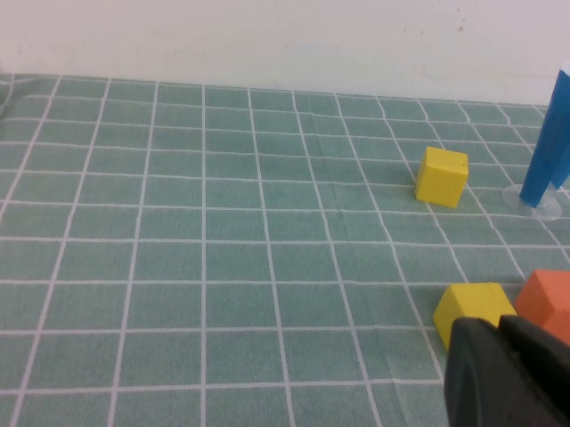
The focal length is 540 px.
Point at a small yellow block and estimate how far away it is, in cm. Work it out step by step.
Pixel: (443, 169)
Edge pixels: (436, 203), (448, 150)
Apparent size = sqrt((448 - 436)^2 + (203 - 150)^2) = 54 px
Real size ≈ 4.8 cm
Depth = focal length * real size / apparent size = 540 * 4.8 / 54 = 48.0 cm
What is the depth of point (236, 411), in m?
0.306
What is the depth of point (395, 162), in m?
0.531
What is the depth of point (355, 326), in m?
0.363
